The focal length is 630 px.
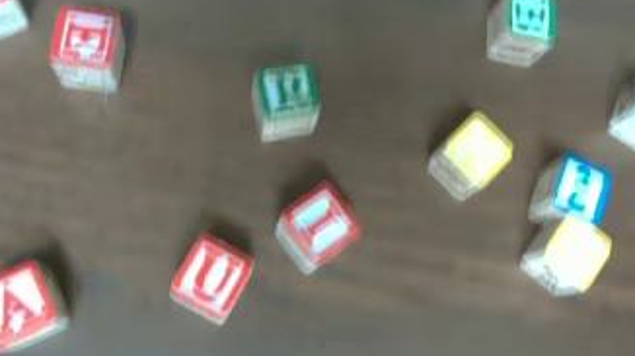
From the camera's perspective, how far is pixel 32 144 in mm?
335

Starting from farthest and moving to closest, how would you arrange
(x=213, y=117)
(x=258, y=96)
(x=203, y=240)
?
(x=213, y=117)
(x=258, y=96)
(x=203, y=240)

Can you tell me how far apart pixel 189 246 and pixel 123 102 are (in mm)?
88

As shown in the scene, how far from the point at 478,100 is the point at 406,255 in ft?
0.356

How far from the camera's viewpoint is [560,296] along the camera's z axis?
1.182 feet

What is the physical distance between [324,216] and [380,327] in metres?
0.072

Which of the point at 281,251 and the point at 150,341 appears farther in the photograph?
the point at 281,251

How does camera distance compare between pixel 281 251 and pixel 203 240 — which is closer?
pixel 203 240

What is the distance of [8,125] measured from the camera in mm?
335

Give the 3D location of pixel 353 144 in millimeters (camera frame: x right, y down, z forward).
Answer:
(21, -19, 364)

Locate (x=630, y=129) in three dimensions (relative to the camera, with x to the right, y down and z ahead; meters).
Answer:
(0.191, -0.030, 0.383)

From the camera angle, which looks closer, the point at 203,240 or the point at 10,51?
the point at 203,240

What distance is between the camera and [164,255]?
0.330 meters

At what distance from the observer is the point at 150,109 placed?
350 millimetres

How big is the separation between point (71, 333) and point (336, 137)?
174 millimetres

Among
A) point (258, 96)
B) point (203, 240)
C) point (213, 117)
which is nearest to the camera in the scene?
point (203, 240)

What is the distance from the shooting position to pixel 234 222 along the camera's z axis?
34.1cm

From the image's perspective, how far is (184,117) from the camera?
352mm

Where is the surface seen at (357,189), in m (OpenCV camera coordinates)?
(0.023, 0.007, 0.357)

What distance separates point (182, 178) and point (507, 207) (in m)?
0.187

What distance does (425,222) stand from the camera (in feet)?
1.178

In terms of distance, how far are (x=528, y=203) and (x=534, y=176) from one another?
0.059 feet

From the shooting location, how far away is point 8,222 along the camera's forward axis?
32.2cm
